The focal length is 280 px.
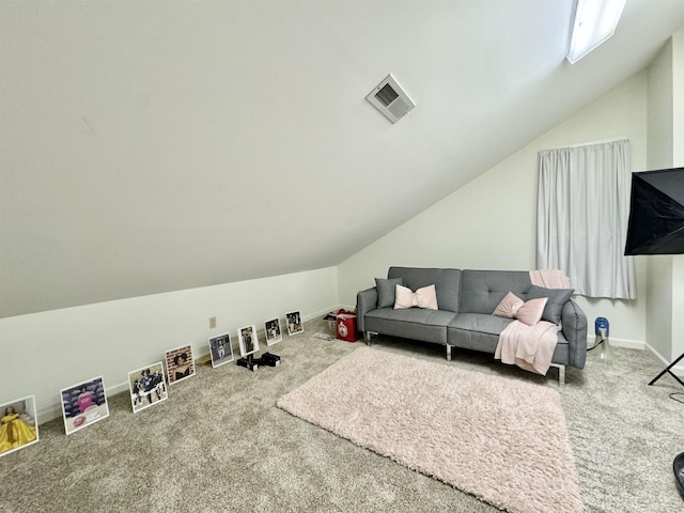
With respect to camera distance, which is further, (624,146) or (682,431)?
(624,146)

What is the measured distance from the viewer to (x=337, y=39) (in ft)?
3.77

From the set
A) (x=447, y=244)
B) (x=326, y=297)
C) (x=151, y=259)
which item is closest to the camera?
(x=151, y=259)

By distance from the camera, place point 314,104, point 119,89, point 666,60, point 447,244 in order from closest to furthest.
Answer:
point 119,89 < point 314,104 < point 666,60 < point 447,244

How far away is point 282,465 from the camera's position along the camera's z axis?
4.81 ft

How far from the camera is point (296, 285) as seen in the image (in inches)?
154

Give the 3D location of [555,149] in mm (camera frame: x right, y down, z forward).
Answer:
(2332, -1175, 3012)

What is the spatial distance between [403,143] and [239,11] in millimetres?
1466

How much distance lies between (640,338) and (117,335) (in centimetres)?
486

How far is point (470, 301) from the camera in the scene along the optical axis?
307cm

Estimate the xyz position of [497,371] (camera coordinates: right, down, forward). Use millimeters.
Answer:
(1368, 1011, 2422)

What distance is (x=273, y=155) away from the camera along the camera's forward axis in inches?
61.1

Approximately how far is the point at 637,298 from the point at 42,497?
470 centimetres

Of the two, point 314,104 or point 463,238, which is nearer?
point 314,104

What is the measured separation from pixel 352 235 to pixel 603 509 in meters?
2.78

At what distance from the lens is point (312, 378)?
92.3 inches

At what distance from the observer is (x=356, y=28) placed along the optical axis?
1.15 m

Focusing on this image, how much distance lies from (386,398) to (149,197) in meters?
1.99

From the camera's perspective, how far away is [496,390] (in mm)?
2088

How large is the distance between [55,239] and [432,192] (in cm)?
326

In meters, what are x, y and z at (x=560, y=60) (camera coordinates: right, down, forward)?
(1.62, -1.45, 2.04)

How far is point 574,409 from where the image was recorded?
185 centimetres

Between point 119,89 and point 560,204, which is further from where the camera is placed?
point 560,204
